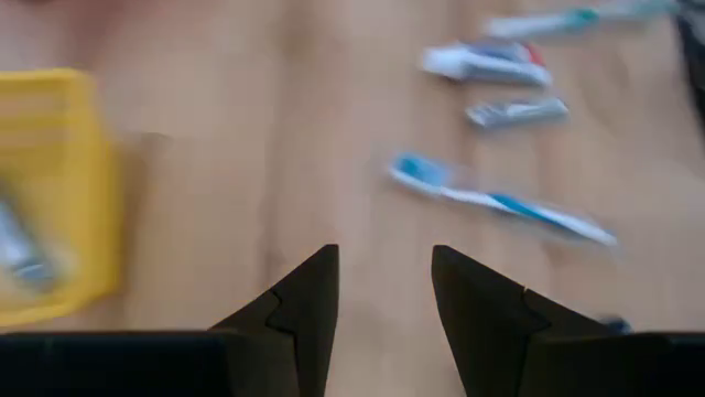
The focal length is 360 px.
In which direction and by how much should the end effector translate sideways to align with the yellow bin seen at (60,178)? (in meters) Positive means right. -0.182
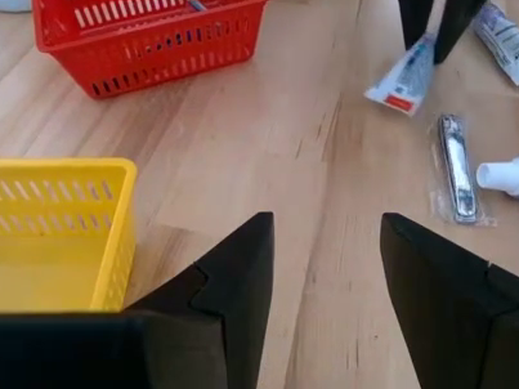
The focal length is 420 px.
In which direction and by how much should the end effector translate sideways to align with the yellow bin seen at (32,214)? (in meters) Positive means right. -0.147
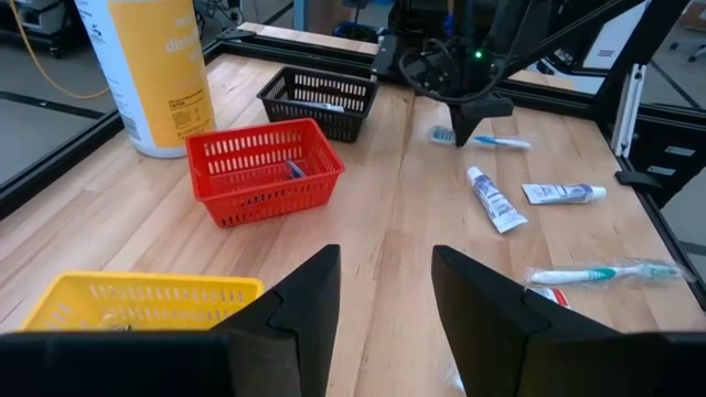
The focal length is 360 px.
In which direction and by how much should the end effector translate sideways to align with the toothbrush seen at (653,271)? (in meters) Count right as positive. 0.310
